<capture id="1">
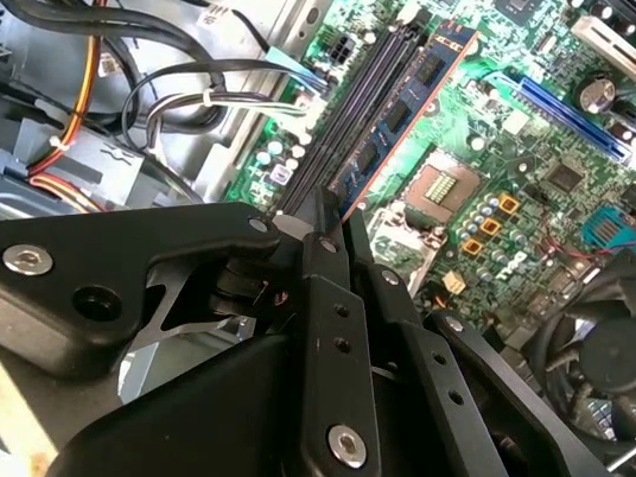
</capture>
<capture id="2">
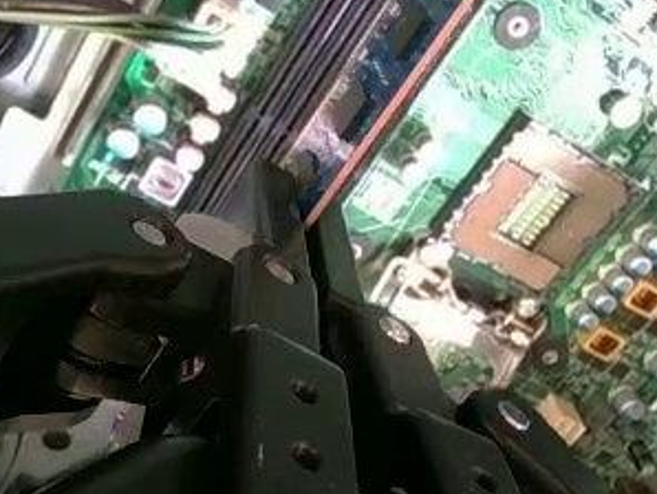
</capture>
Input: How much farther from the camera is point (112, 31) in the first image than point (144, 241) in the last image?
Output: 3.8 inches
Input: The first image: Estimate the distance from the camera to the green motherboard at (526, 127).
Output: Roughly 11.4 inches
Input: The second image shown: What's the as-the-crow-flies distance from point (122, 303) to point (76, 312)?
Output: Roughly 0.2 inches
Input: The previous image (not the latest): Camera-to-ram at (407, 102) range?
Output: Roughly 6.0 inches
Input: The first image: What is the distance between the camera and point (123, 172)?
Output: Roughly 9.7 inches
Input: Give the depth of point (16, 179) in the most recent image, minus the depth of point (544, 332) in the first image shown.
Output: -2.8 inches
